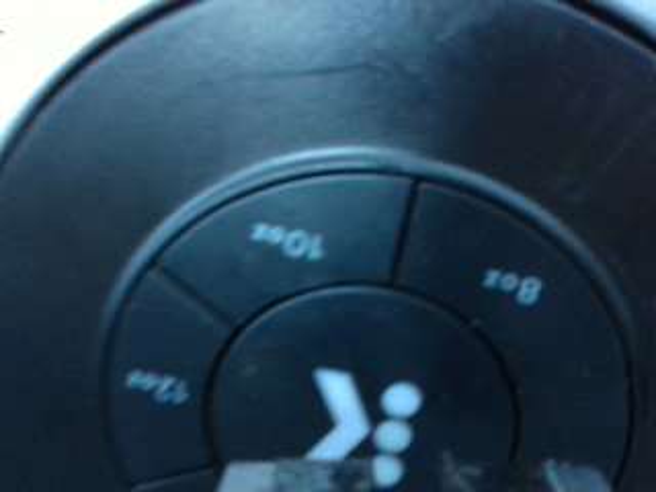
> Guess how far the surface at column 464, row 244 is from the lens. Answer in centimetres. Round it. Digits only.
7
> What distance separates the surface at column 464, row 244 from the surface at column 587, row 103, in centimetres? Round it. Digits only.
2
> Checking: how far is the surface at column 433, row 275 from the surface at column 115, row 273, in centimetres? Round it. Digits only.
4
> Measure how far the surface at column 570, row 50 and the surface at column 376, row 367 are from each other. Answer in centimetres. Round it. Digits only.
4
